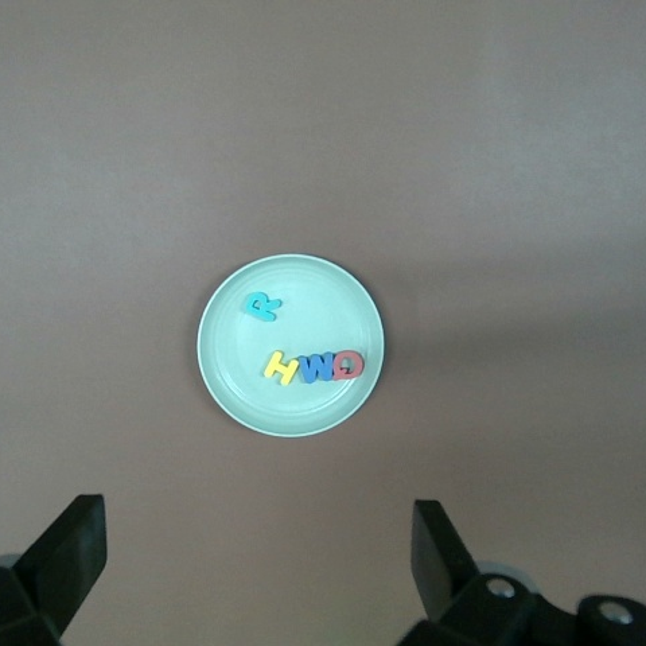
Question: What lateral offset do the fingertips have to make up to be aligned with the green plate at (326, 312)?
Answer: Right by 1.8 in.

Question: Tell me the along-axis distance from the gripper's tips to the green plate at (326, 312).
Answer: 16.4 in.

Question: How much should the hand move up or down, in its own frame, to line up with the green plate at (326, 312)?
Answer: Up by 1.7 in.

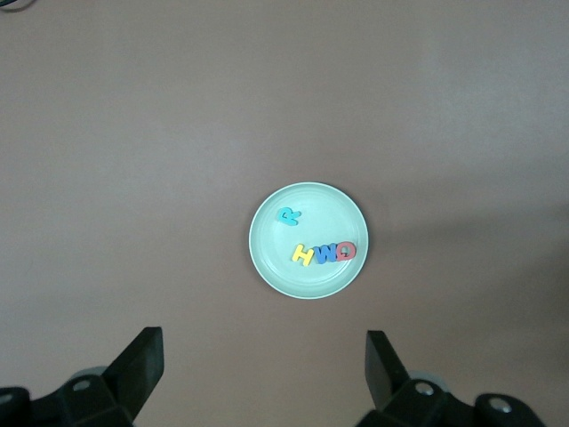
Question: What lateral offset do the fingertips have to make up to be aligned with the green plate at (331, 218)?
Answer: Right by 3.3 in.

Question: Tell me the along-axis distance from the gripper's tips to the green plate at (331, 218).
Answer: 17.0 in.

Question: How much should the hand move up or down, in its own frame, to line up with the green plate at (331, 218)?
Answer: Up by 0.9 in.

